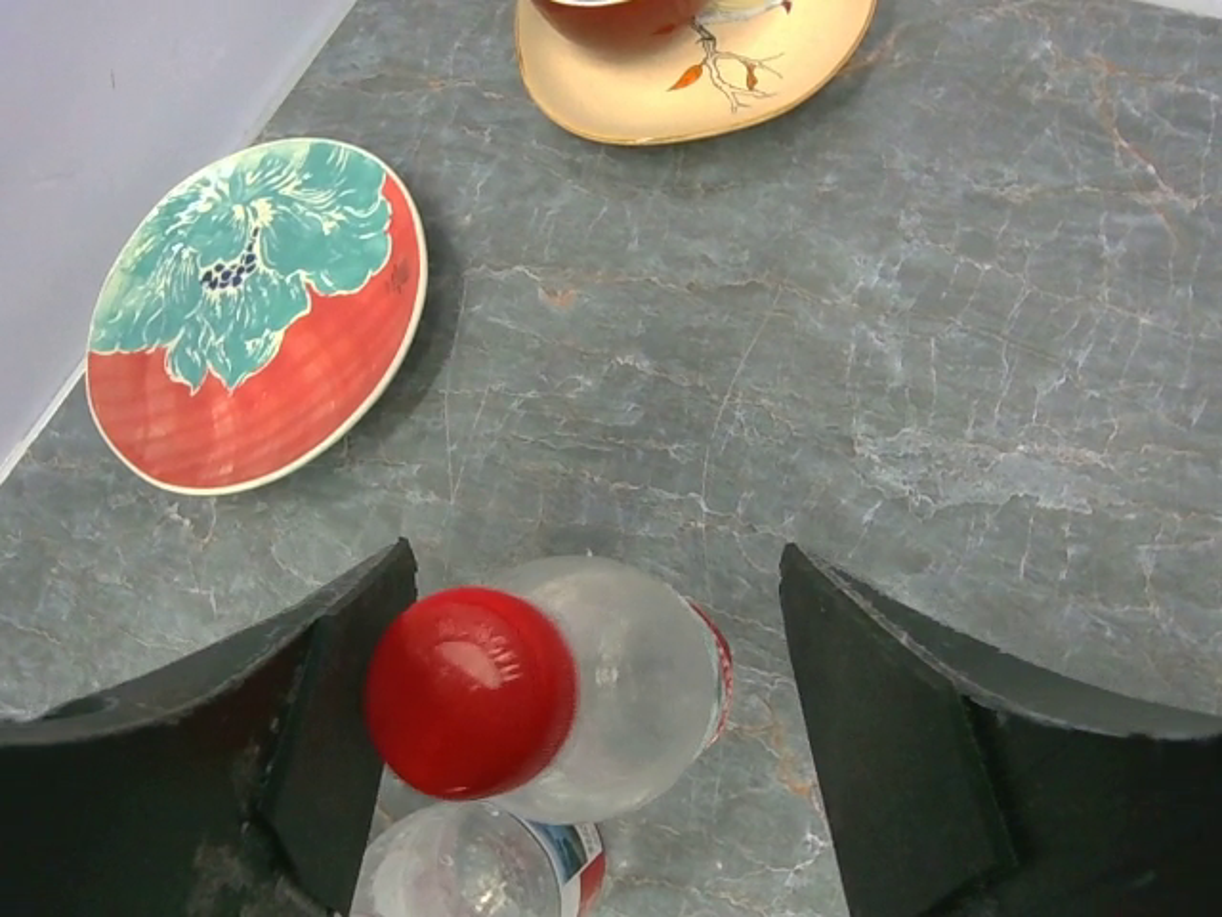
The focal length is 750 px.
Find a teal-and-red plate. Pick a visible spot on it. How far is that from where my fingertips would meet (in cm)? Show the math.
Where the fingertips would meet: pixel (597, 564), depth ≈ 14.9 cm
Teal-and-red plate: pixel (256, 316), depth ≈ 43.0 cm
Ahead = object depth - fingertip depth = 43.0 - 14.9 = 28.1 cm
Right of the fingertips ≈ -20.1 cm
Down from the fingertips ≈ -10.4 cm
Straight-line distance = √(ahead² + right² + down²) = √(28.1² + (-20.1)² + (-10.4)²) = 36.1 cm
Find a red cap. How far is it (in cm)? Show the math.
Location: (472, 669)
Edges: (367, 693), (575, 693)
Span in pixels = 575 - 367 = 208 px
True span ≈ 3.2 cm
Distance from the camera = focal length × true span / span in pixels = 750 × 3.2 / 208 = 11.5 cm
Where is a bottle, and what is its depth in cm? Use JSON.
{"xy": [558, 688], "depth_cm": 11.5}
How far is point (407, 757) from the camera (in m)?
0.111
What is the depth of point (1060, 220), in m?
0.342
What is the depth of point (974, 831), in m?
0.073
